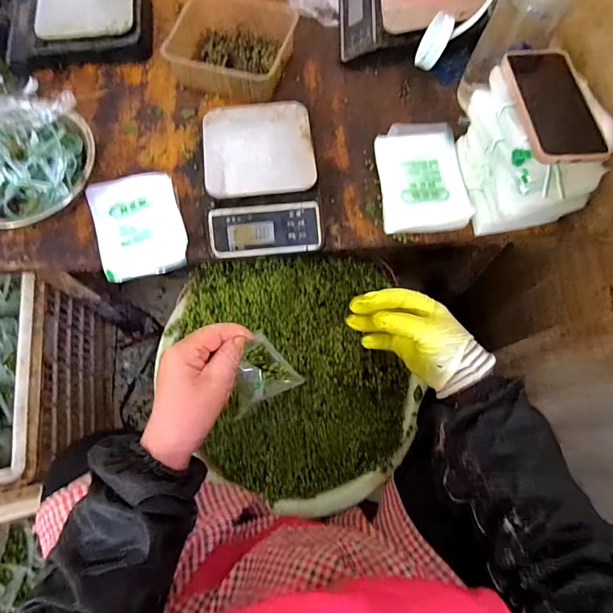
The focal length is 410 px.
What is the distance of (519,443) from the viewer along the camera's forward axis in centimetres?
35.7

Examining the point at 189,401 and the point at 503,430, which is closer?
the point at 189,401

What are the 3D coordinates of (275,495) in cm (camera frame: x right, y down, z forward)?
(-4.1, 25.2, 53.9)

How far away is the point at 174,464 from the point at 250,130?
43.0 centimetres

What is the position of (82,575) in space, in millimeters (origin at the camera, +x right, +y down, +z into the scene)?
(-158, 190, 286)

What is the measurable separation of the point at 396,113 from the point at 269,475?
0.561 m

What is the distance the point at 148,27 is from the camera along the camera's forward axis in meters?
0.662

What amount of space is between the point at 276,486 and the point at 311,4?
29.43 inches

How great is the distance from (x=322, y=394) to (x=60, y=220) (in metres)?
0.428

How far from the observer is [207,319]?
563 millimetres

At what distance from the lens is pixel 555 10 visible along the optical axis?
46.8 cm

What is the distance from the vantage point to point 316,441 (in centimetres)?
54.8

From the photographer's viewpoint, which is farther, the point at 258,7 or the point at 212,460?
the point at 258,7

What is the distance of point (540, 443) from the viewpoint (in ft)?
1.154

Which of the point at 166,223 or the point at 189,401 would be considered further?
the point at 166,223

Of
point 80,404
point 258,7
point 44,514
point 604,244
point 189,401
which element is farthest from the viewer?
point 80,404

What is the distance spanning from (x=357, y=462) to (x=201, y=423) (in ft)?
0.940

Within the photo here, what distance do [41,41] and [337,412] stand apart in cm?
70.9

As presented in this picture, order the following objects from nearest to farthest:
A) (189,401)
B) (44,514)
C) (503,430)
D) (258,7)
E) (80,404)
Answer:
1. (189,401)
2. (503,430)
3. (44,514)
4. (258,7)
5. (80,404)

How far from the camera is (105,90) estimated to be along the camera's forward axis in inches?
25.00

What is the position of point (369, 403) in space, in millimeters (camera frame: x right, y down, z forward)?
(86, 132, 553)

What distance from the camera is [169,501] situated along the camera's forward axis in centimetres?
31.9

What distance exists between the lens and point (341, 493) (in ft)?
1.770
